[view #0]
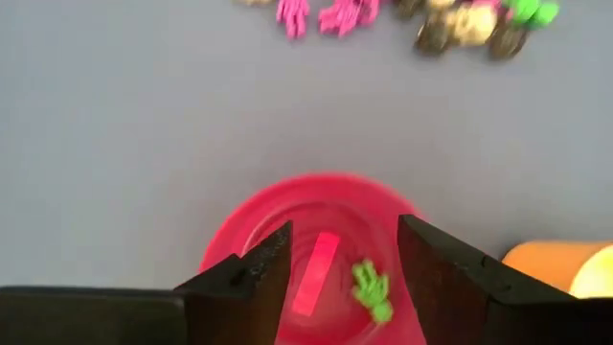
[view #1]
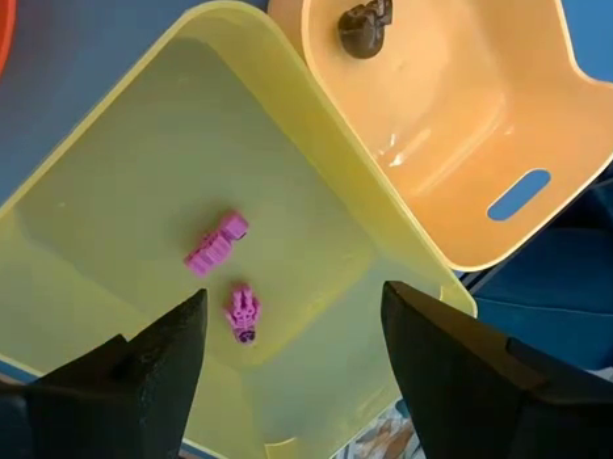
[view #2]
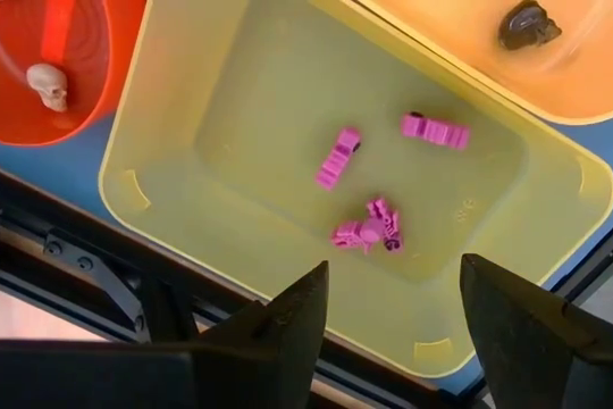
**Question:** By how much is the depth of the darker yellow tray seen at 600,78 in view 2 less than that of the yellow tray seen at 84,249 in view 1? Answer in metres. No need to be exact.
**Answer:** 0.04 m

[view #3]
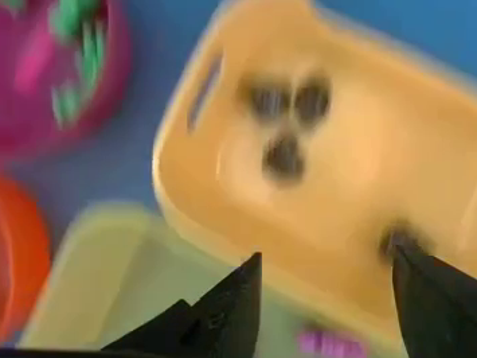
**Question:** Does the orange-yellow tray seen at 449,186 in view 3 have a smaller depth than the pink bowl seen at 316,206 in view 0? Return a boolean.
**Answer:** False

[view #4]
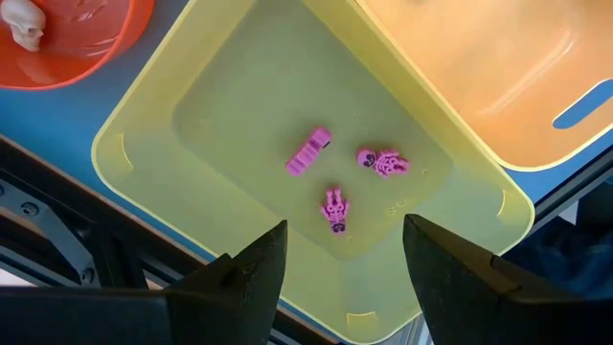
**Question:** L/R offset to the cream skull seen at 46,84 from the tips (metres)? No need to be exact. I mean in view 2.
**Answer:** Left by 0.17 m

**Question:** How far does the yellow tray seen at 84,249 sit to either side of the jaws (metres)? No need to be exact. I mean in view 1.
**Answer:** Left by 0.08 m

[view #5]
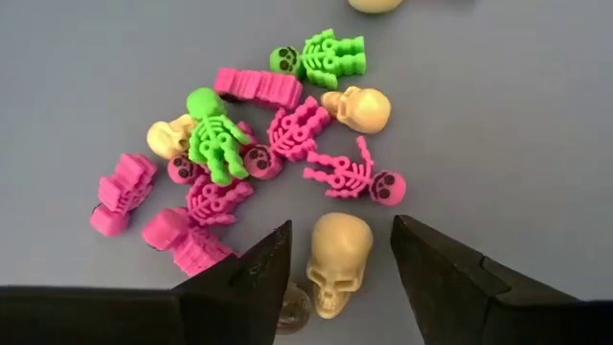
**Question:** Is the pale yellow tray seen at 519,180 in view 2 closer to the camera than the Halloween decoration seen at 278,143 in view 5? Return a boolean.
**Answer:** False

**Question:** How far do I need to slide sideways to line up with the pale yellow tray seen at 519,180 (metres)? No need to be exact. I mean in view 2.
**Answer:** Right by 0.08 m

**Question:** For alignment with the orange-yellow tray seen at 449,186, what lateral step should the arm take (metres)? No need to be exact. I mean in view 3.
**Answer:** Right by 0.08 m

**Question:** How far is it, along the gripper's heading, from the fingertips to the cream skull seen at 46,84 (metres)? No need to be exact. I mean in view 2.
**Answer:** 0.11 m

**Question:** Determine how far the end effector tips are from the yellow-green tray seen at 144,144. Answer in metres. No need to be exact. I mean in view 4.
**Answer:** 0.12 m

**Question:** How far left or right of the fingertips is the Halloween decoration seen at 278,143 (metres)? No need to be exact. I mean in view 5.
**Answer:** Left by 0.02 m

